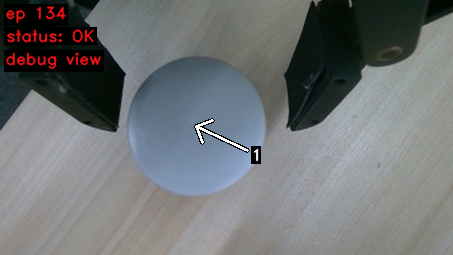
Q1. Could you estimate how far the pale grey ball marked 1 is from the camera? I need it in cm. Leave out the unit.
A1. 8.2

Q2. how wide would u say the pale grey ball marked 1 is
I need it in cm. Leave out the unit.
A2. 4.2

